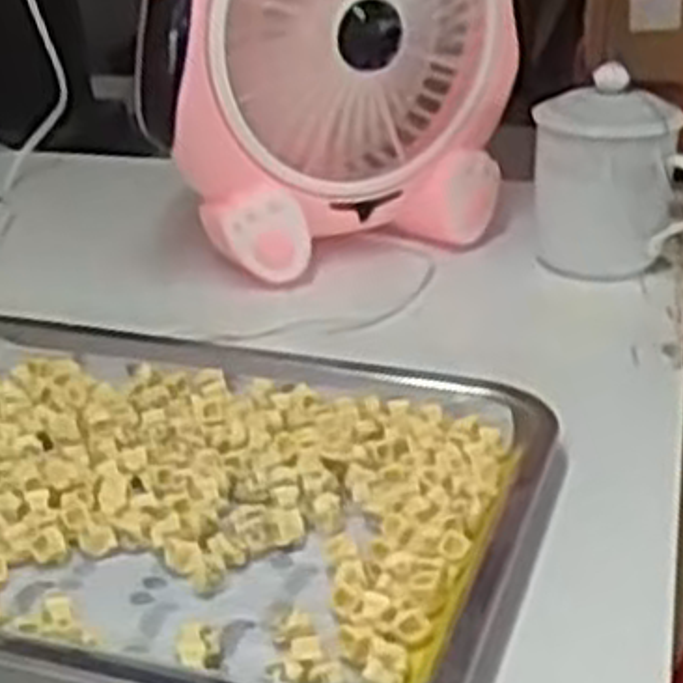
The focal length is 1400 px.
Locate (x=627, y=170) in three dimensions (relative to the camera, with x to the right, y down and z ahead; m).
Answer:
(0.167, -0.100, 0.835)

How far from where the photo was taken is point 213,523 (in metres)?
0.58

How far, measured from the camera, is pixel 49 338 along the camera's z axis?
2.374ft

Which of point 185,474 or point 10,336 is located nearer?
point 185,474

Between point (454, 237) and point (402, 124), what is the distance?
9.2 centimetres

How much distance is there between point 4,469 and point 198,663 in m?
0.15

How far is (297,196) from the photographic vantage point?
0.84m

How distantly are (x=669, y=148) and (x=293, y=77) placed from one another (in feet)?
0.74

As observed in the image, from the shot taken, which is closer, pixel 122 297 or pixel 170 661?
pixel 170 661

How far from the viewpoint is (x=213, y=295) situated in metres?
0.82

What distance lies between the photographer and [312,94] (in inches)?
34.19

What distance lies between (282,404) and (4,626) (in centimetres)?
19.7

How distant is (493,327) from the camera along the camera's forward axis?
0.82 m

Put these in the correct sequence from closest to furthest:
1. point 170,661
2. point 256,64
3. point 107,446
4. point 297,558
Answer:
point 170,661 → point 297,558 → point 107,446 → point 256,64

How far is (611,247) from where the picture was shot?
0.86 meters

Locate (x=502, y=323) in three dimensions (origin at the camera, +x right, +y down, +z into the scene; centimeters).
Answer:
(9.4, -1.0, 82.5)

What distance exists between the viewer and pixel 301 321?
31.16 inches

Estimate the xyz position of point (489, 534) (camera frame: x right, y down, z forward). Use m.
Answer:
(0.060, 0.078, 0.568)

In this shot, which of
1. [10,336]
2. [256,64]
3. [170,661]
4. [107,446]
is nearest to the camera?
[170,661]

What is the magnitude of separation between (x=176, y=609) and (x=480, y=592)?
0.12m

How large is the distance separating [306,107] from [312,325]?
16.0 centimetres

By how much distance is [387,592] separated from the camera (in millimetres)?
527

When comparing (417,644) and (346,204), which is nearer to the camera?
(417,644)
